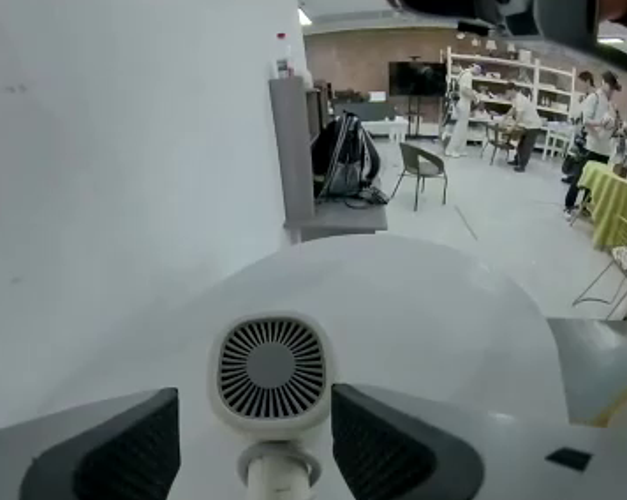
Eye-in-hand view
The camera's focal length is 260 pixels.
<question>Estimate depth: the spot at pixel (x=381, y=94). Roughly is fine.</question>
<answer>441 centimeters</answer>
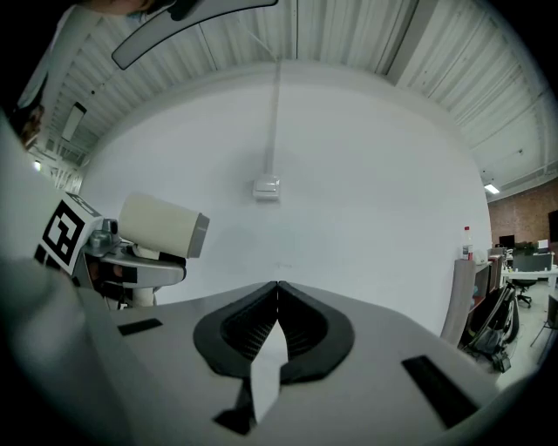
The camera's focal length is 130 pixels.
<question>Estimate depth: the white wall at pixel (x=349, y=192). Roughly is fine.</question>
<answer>45 centimeters</answer>
